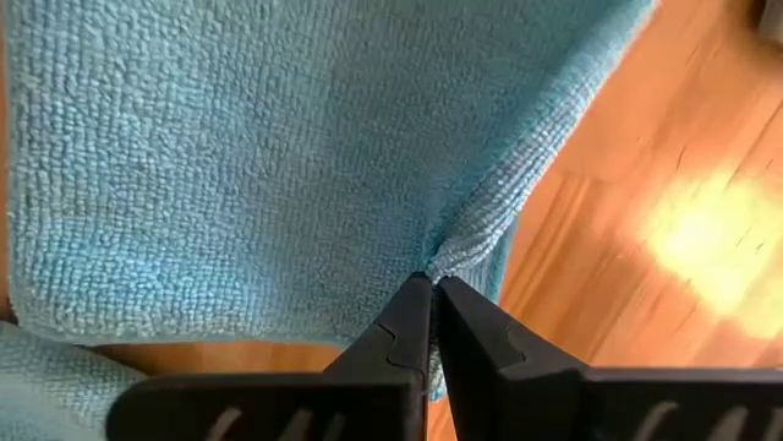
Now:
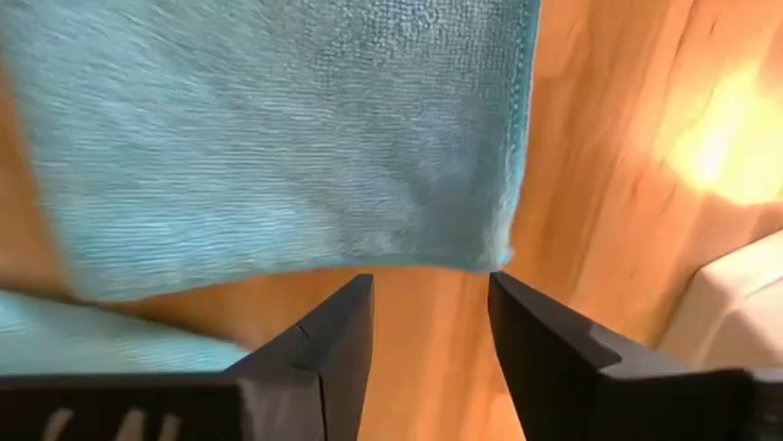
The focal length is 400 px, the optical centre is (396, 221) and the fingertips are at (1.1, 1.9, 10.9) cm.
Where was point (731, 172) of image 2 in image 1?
[749, 303]
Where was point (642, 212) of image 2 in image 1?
[656, 324]
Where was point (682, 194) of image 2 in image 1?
[699, 314]
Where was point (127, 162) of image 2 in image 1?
[125, 185]
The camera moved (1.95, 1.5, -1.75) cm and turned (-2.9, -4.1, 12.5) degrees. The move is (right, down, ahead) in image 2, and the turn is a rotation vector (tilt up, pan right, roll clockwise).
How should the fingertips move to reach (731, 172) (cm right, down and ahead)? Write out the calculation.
Same point in image 1: (749, 303)
Lens distortion: small
With the camera's turn undone = (749, 303) rotated by (2.9, 4.1, -12.5) degrees = (810, 201)
Parallax in x = 810 − 731 = 79 px
Pixels from centre = 810 − 396 = 414 px
Depth = (focal length × move right − pixels from centre × move ahead) / parallax = (400 × 1.95 − 414 × (-1.75)) / 79 = (780 − (-724.5)) / 79 = 1504.5 / 79 = 19.0 cm
Right of the camera ≈ 16.1 cm
Down from the camera ≈ -2.4 cm
From the fingertips = (right, down, depth) − fingertips = (16.1, -2.4, 19.0) − (1.1, 1.9, 10.9) = (15.0, -4.3, 8.1) cm
Is that point where the fingertips would close? no
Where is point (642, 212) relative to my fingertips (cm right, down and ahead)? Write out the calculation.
Same point in image 1: (656, 324)
Lens distortion: small
With the camera's turn undone = (656, 324) rotated by (2.9, 4.1, -12.5) degrees = (711, 243)
Parallax in x = 711 − 642 = 69 px
Pixels from centre = 711 − 396 = 315 px
Depth = (focal length × move right − pixels from centre × move ahead) / parallax = (400 × 1.95 − 315 × (-1.75)) / 69 = (780 − (-551.25)) / 69 = 1331.25 / 69 = 19.3 cm
Right of the camera = (x − centre x) × depth / focal length = (642 − 396) × 19.3 / 400 = 11.9 cm
Down from the camera = (y − centre y) × depth / focal length = (212 − 221) × 19.3 / 400 = -0.4 cm
From the fingertips = (right, down, depth) − fingertips = (11.9, -0.4, 19.3) − (1.1, 1.9, 10.9) = (10.8, -2.3, 8.4) cm
Is that point where the fingertips would close? no
